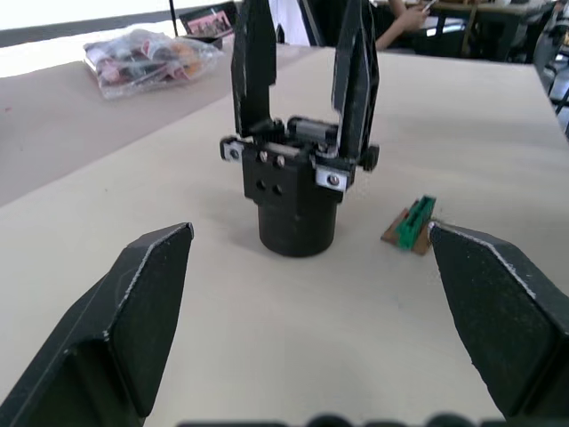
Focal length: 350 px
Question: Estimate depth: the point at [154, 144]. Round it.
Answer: 0.35 metres or so.

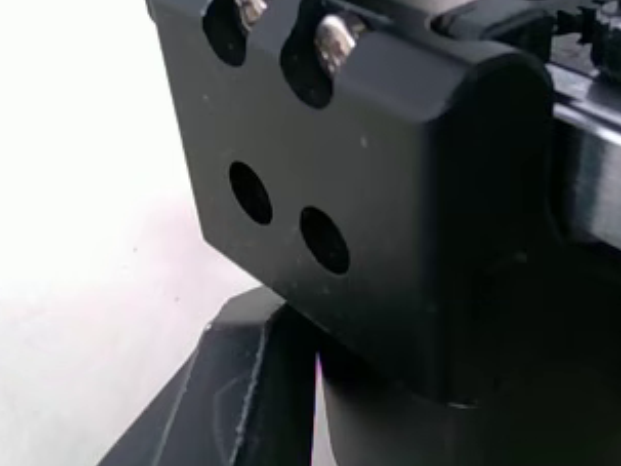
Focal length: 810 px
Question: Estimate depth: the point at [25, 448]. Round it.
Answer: 0.12 metres or so.

